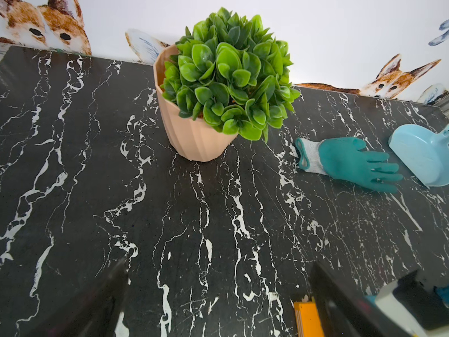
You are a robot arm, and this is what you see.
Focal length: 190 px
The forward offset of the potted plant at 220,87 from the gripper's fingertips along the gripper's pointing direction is 0.12 m.
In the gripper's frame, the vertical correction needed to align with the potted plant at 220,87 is 0.07 m up.
